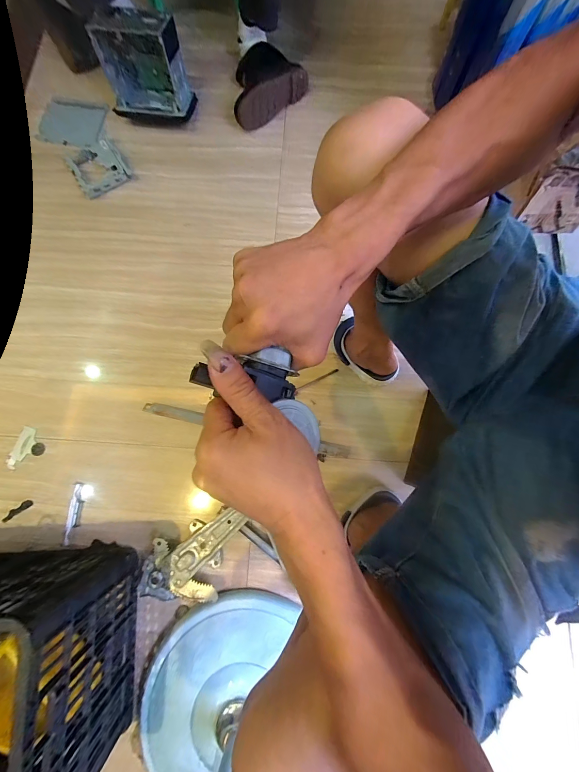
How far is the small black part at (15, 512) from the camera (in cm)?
65.2
